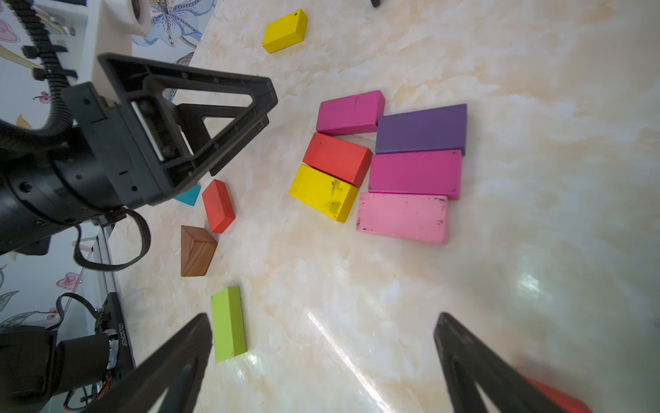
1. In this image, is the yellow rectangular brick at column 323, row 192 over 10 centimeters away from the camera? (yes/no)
yes
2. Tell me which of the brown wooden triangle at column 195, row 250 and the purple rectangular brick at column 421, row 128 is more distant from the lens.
the brown wooden triangle
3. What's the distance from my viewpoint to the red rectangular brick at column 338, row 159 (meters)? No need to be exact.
approximately 0.20 meters
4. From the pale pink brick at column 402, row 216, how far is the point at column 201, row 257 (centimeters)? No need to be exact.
approximately 24 centimeters
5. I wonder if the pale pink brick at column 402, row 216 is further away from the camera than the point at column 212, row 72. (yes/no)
yes
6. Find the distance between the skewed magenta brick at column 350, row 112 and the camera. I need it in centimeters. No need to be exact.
approximately 20 centimeters
